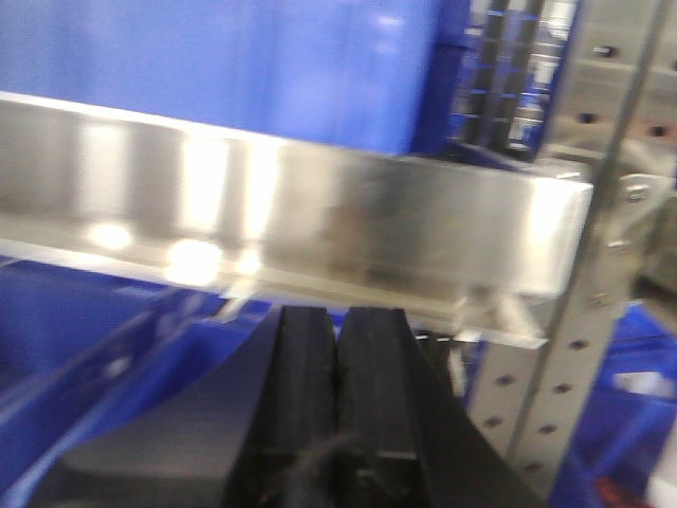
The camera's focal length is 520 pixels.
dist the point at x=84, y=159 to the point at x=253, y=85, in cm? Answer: 11.3 cm
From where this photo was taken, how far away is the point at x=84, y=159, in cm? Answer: About 32.1 cm from the camera.
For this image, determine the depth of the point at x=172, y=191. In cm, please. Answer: Looks like 32.0 cm.
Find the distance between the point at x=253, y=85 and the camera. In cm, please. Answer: Approximately 33.4 cm.
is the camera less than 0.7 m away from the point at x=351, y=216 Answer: yes
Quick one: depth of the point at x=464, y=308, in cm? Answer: Somewhere near 32.9 cm.
